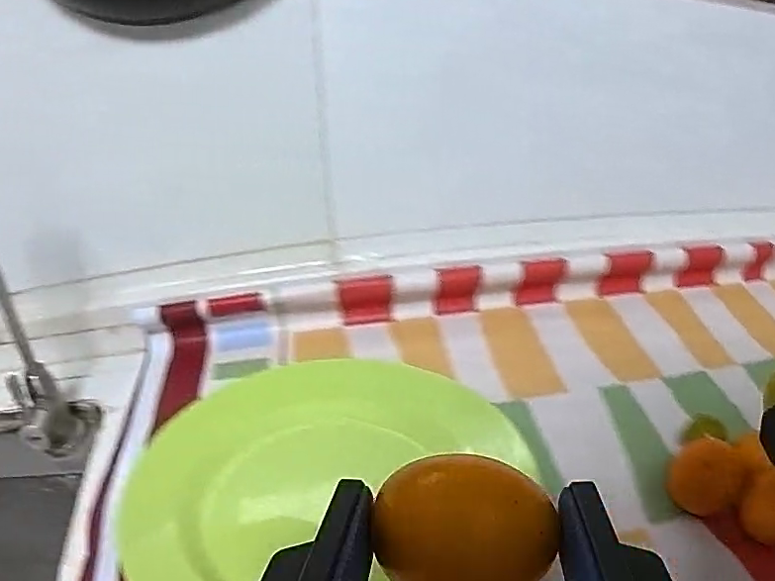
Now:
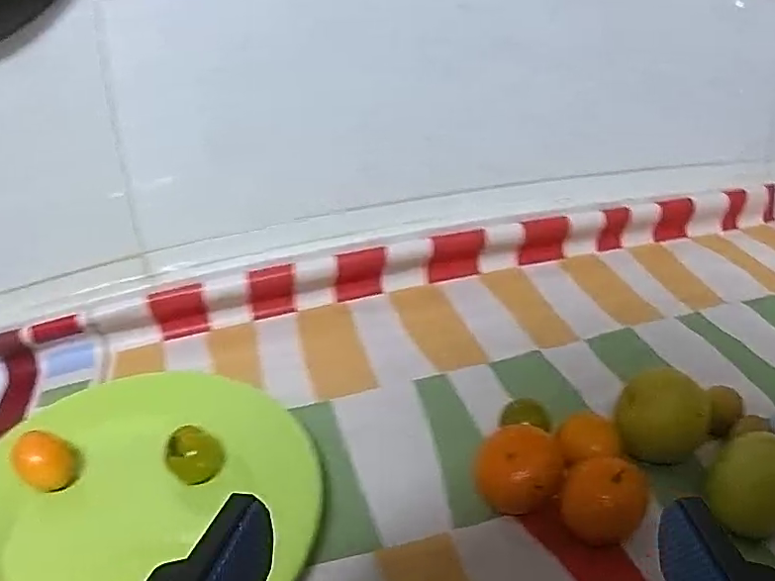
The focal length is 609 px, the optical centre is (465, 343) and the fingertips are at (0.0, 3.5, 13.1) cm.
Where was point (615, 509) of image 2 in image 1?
out of view
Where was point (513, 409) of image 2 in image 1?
[696, 422]
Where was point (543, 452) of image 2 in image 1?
[731, 463]
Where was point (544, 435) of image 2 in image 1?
[729, 449]
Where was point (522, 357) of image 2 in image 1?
[689, 375]
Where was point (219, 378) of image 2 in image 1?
[411, 369]
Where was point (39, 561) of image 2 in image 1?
[238, 531]
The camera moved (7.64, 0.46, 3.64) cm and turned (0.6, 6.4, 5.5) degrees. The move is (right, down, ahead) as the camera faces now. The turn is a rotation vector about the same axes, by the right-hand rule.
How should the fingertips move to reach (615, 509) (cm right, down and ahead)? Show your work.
In image 1: out of view, so can't triangulate
Estimated depth: about 24.7 cm
Right of the camera: about 6.4 cm
Down from the camera: about 7.1 cm
From the fingertips = (right, down, depth) - fingertips = (6.4, 7.1, 24.7) - (0.0, 3.5, 13.1) = (6.4, 3.6, 11.6) cm
Between the fingers? no
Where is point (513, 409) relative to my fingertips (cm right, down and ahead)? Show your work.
In image 1: (696, 422)
Lens distortion: too large to triangulate
Estimated depth: about 30.8 cm
Right of the camera = (x - centre x) * depth / focal length = (513 - 465) * 30.8 / 609 = 2.4 cm
Down from the camera = (y - centre y) * depth / focal length = (409 - 343) * 30.8 / 609 = 3.3 cm
From the fingertips = (right, down, depth) - fingertips = (2.4, 3.3, 30.8) - (0.0, 3.5, 13.1) = (2.4, -0.2, 17.7) cm
Between the fingers? no
